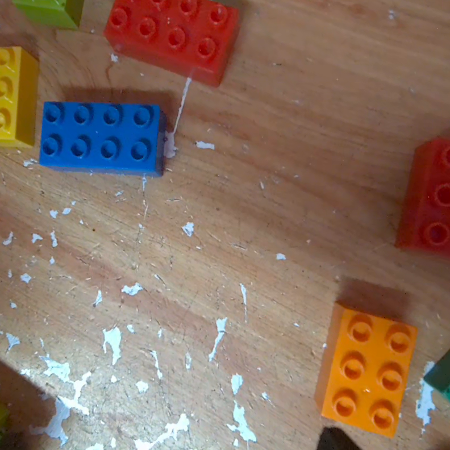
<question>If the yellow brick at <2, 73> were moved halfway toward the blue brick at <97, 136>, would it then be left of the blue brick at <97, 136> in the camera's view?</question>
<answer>yes</answer>
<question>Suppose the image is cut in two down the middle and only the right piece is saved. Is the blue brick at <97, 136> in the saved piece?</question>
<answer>no</answer>
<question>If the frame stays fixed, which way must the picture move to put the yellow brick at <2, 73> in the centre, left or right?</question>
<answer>right</answer>
